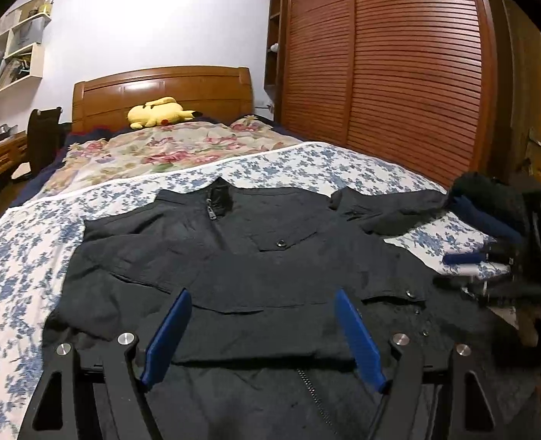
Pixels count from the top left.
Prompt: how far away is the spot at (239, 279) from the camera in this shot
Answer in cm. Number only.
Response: 28.4

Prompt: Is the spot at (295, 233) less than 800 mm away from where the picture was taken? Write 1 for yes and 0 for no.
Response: 1

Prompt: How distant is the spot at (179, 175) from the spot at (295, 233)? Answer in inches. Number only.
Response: 17.5

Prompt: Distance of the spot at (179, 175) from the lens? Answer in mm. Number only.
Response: 666

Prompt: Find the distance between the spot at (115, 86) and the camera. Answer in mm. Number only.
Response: 1223

